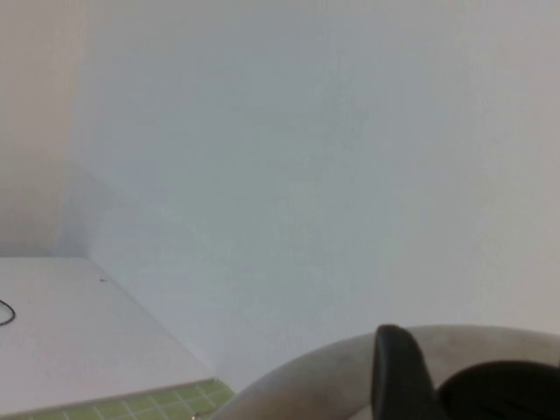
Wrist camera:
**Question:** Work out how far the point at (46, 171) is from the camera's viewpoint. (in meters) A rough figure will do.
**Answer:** 1.06 m

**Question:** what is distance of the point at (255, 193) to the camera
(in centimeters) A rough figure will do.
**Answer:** 69 cm

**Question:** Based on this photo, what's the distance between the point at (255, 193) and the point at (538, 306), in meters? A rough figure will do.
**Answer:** 0.36 m

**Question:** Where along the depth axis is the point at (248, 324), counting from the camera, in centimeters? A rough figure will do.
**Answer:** 72 cm

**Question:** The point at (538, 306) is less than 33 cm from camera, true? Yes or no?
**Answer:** no

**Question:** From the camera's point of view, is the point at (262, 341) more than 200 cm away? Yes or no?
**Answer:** no

